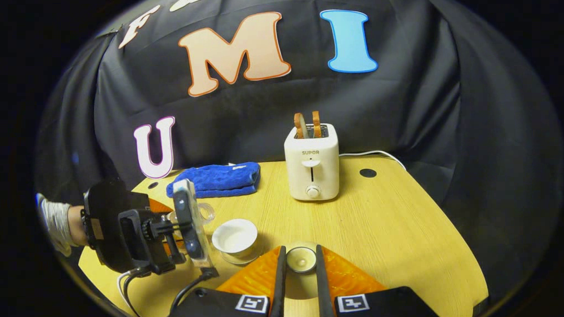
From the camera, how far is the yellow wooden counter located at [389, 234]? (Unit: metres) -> 0.270 meters
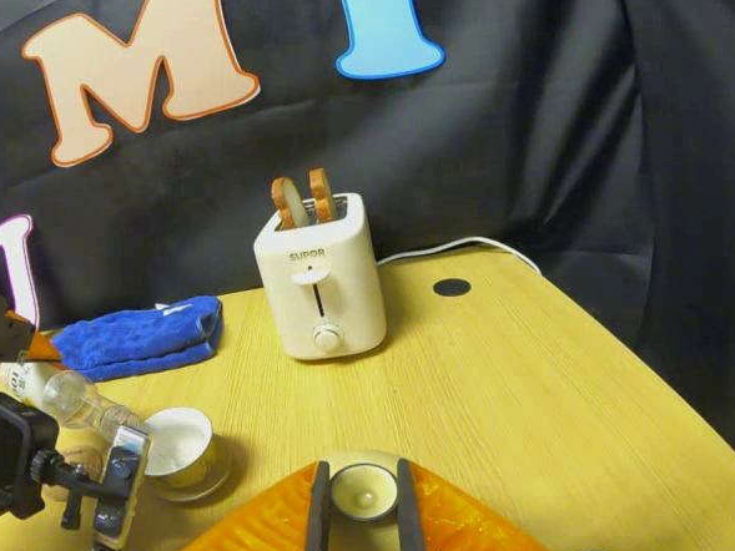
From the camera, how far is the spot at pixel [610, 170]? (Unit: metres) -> 0.575 meters
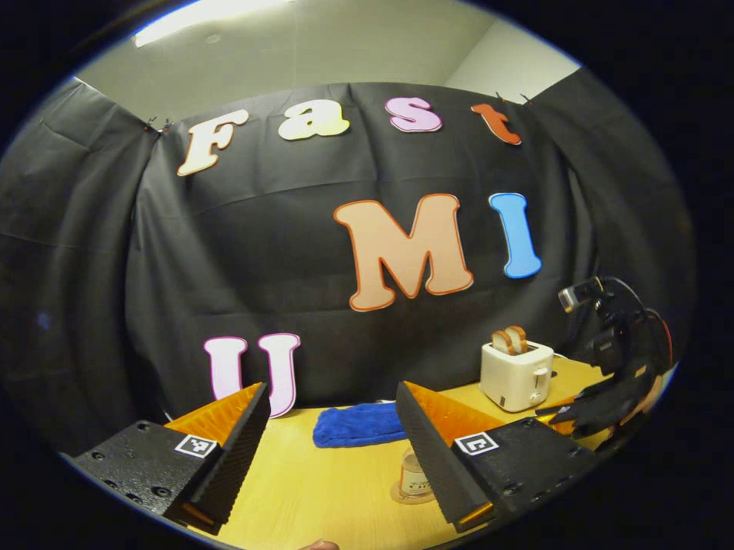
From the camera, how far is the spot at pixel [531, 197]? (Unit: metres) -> 0.674 meters
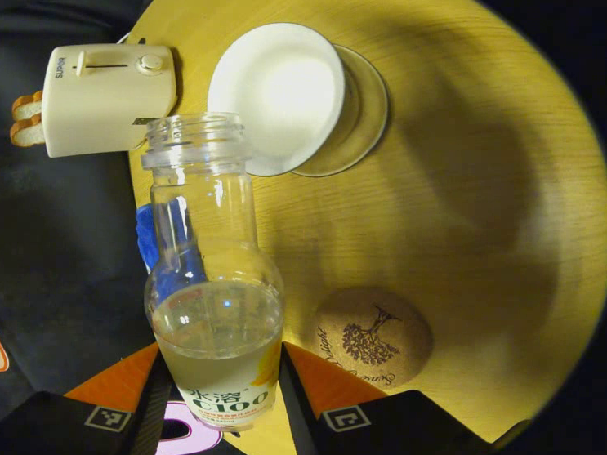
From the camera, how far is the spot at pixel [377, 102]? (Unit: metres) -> 0.120 meters
